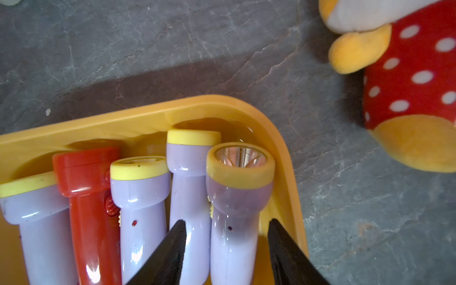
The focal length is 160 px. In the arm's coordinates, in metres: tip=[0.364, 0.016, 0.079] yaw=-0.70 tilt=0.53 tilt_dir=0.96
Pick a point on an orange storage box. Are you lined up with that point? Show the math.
Orange storage box: pixel (133, 129)
Spot straight below the gripper: (227, 221)
Error right in the picture ≈ -0.073 m
Error up in the picture ≈ 0.060 m
Picture right, in the arm's axes = (cos(yaw), sin(yaw)) = (cos(-0.70), sin(-0.70)) = (0.765, -0.644)
Picture up, in the arm's axes = (-sin(yaw), cos(yaw)) = (0.644, 0.765)
Move = error right × picture right + error up × picture up = -0.073 × (0.765, -0.644) + 0.060 × (0.644, 0.765) = (-0.017, 0.093) m
New position = tip + move = (0.364, 0.016) + (-0.017, 0.093) = (0.347, 0.109) m
Distance to move = √((-0.017)² + 0.093²) = 0.095 m
Lined up (within 0.02 m)? 0.095 ≥ 0.02, so no
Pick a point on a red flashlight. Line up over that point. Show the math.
Red flashlight: pixel (81, 168)
Spot straight below the gripper: (227, 221)
Error right in the picture ≈ -0.115 m
Error up in the picture ≈ 0.031 m
Picture right, in the arm's axes = (cos(yaw), sin(yaw)) = (cos(-0.70), sin(-0.70)) = (0.765, -0.644)
Picture up, in the arm's axes = (-sin(yaw), cos(yaw)) = (0.644, 0.765)
Move = error right × picture right + error up × picture up = -0.115 × (0.765, -0.644) + 0.031 × (0.644, 0.765) = (-0.068, 0.098) m
New position = tip + move = (0.364, 0.016) + (-0.068, 0.098) = (0.296, 0.114) m
Distance to move = √((-0.068)² + 0.098²) = 0.119 m
Lined up already (within 0.02 m)? 0.119 ≥ 0.02, so no
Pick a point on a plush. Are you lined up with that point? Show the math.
Plush: pixel (398, 39)
Spot straight below the gripper: (227, 221)
Error right in the picture ≈ 0.121 m
Error up in the picture ≈ 0.119 m
Picture right, in the arm's axes = (cos(yaw), sin(yaw)) = (cos(-0.70), sin(-0.70)) = (0.765, -0.644)
Picture up, in the arm's axes = (-sin(yaw), cos(yaw)) = (0.644, 0.765)
Move = error right × picture right + error up × picture up = 0.121 × (0.765, -0.644) + 0.119 × (0.644, 0.765) = (0.169, 0.013) m
New position = tip + move = (0.364, 0.016) + (0.169, 0.013) = (0.533, 0.029) m
Distance to move = √(0.169² + 0.013²) = 0.169 m
Lined up (within 0.02 m)? 0.169 ≥ 0.02, so no
